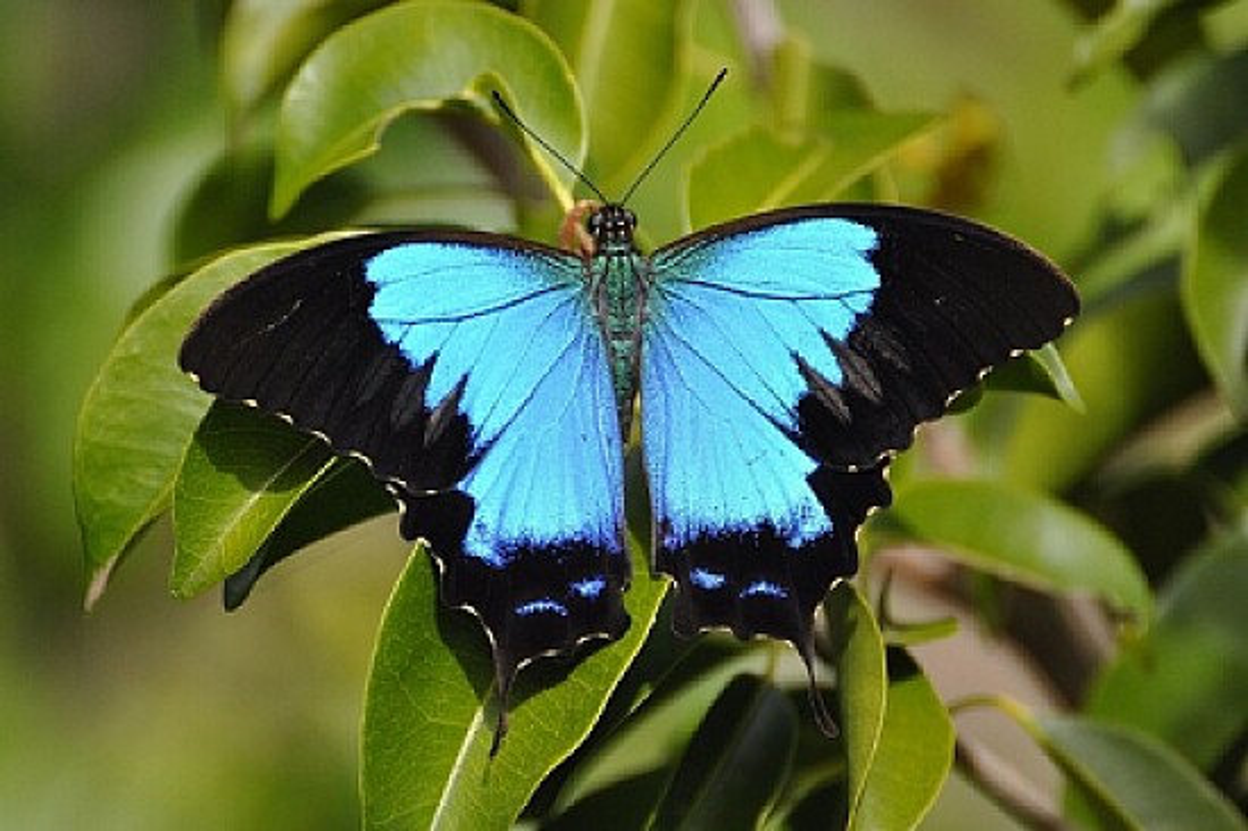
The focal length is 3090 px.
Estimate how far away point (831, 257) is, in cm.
36.6
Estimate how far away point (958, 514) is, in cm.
39.1
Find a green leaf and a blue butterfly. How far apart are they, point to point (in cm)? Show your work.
Green leaf: pixel (144, 418), depth ≈ 35.5 cm
Blue butterfly: pixel (577, 362), depth ≈ 38.3 cm
Offset in the image plane ≈ 5.0 cm
Depth offset = 38.3 - 35.5 = 2.8 cm
Total distance = √(offset in the image plane² + depth offset²) = √(5.0² + 2.8²) = 5.7 cm
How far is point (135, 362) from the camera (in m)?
0.356
